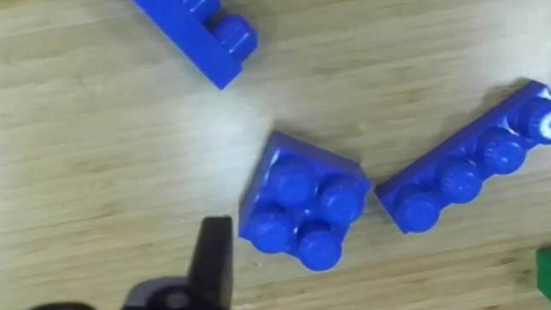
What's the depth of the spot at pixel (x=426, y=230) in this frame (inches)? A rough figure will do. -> 15 inches.
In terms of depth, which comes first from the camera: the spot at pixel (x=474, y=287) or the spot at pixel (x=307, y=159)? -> The spot at pixel (x=307, y=159).
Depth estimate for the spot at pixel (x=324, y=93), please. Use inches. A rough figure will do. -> 16 inches.
